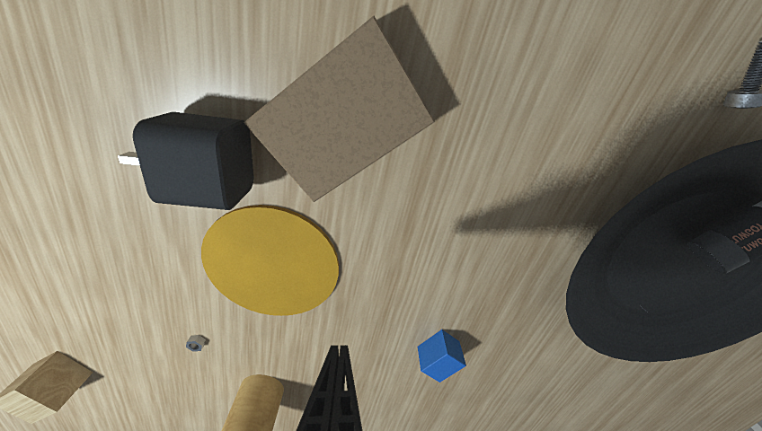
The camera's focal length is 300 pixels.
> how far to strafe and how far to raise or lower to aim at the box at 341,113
0.1cm to the right and 9.4cm up
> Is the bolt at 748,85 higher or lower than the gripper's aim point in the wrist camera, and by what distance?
10.7cm up
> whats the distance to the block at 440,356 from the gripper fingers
13.9cm
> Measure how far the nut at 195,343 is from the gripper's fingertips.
19.5cm
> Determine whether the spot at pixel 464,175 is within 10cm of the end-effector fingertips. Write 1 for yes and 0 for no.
0
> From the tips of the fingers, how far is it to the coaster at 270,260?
11.1cm
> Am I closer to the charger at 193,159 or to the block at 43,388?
The charger
